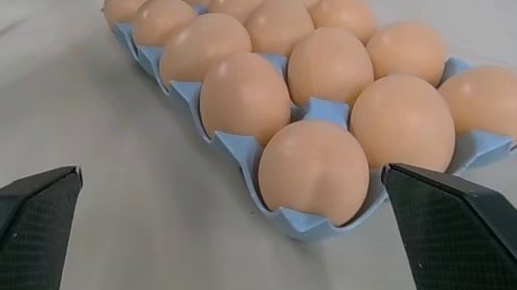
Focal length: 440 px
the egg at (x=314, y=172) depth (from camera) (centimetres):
15
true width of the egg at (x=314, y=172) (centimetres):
4
